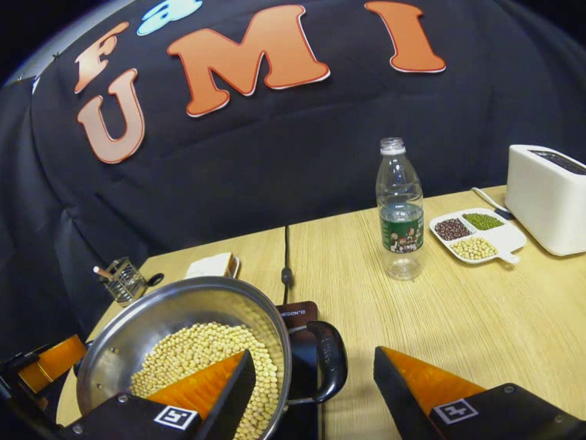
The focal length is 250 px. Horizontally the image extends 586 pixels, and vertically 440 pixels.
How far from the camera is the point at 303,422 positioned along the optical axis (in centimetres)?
14.5

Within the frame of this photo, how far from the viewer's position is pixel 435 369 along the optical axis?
90mm

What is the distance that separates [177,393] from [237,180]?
1.994 ft

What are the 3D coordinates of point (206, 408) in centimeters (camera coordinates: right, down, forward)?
(-3.9, 8.7, 7.0)

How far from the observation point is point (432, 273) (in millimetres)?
331

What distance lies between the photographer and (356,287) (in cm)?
36.4

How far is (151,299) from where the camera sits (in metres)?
0.286

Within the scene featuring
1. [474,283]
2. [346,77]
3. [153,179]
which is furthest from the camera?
[153,179]

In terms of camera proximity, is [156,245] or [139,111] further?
[156,245]

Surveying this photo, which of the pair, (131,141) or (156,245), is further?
(156,245)

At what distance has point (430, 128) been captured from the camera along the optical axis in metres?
0.535

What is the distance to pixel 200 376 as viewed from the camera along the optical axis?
0.100m

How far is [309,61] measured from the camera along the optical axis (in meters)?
0.472

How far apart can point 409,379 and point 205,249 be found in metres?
0.643

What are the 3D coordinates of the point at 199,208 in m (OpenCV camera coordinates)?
(-0.275, -0.042, 0.694)

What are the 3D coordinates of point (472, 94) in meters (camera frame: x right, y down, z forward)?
(0.471, -0.414, 0.458)

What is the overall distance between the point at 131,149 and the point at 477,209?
2.910 ft

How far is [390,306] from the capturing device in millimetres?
306

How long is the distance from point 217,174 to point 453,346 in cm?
64.9

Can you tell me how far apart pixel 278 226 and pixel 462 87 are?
706 mm

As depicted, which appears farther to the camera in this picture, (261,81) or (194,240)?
(194,240)

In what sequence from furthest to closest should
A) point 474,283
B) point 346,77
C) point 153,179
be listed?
point 153,179
point 346,77
point 474,283
